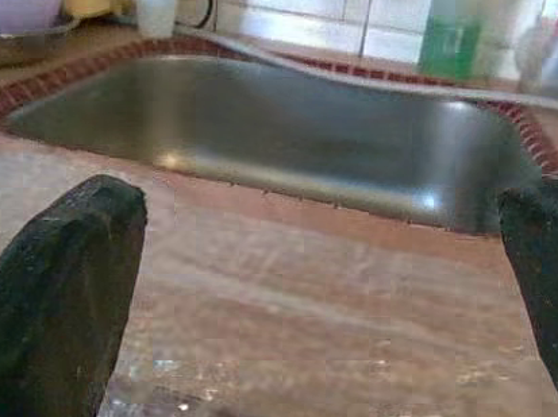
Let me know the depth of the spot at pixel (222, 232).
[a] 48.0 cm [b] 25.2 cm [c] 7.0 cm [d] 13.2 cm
b
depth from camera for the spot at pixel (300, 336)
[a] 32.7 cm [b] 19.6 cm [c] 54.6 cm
b
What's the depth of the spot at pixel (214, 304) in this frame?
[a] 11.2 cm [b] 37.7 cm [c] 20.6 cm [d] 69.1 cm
c
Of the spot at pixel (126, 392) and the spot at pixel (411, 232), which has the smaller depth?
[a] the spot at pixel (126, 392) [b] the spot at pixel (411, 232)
a
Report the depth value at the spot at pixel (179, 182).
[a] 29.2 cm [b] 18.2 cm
a
